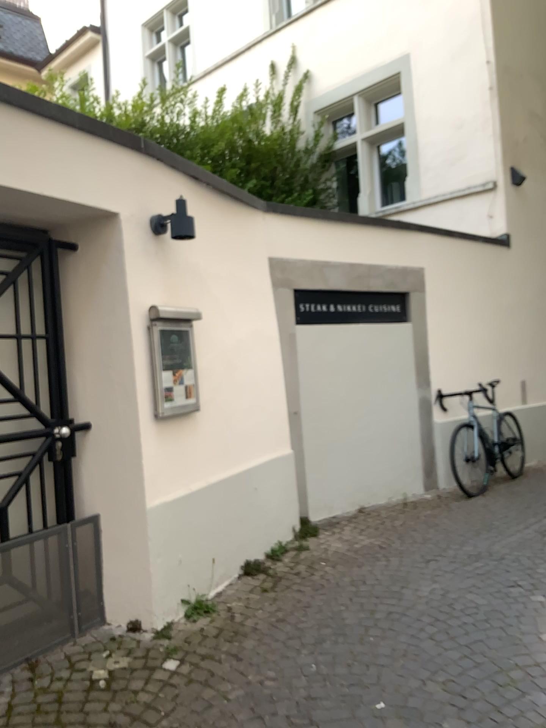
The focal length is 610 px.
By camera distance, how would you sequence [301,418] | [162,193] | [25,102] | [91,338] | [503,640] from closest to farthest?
[25,102], [503,640], [91,338], [162,193], [301,418]

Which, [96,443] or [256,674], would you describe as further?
[96,443]

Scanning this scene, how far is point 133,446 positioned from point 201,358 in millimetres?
801

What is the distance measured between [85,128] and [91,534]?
202 cm

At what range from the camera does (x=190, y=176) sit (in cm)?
378

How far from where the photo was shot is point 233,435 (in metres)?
3.95

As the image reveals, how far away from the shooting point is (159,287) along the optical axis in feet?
10.8

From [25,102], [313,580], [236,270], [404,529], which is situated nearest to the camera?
[25,102]

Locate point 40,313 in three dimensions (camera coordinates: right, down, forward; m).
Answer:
(-1.20, -0.25, 3.13)

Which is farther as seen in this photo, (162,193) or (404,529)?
(404,529)

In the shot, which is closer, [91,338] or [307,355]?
[91,338]

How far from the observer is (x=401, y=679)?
258 centimetres

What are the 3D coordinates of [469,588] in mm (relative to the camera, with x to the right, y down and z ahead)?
(1089, 1266, 3420)

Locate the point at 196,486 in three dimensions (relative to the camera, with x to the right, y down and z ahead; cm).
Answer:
(-44, 71, 347)

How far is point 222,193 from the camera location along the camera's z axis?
13.5 feet

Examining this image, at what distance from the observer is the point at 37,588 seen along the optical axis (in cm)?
293

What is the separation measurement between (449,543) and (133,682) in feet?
7.84

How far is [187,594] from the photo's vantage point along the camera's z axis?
3.30 metres

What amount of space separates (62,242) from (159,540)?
163 centimetres

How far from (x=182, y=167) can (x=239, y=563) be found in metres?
2.48

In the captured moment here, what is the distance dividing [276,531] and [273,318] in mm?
1576

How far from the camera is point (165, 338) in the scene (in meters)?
3.27

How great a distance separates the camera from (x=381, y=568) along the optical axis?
378 cm
